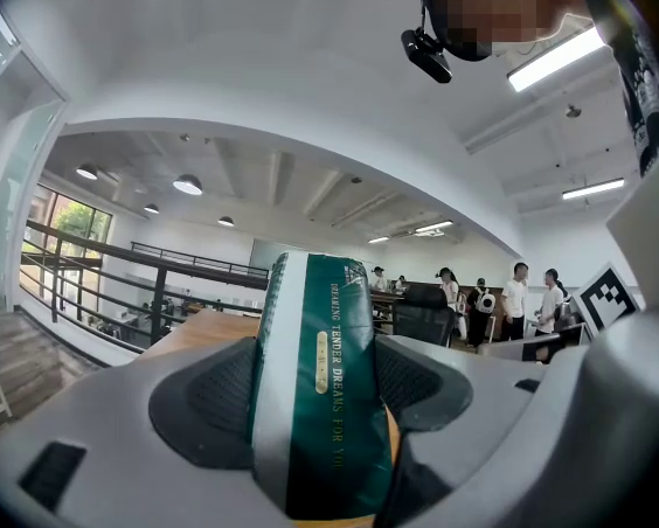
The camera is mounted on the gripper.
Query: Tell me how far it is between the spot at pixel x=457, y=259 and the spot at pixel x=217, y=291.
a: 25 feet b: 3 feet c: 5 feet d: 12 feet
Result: a
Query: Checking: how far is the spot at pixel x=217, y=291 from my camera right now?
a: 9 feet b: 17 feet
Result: b
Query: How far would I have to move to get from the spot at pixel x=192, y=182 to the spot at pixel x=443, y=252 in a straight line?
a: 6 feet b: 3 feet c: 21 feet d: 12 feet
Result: c
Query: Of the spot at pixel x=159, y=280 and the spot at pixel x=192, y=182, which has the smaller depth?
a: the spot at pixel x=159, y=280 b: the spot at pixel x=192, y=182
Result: a
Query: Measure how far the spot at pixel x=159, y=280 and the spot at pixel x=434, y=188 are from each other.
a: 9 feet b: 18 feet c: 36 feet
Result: a
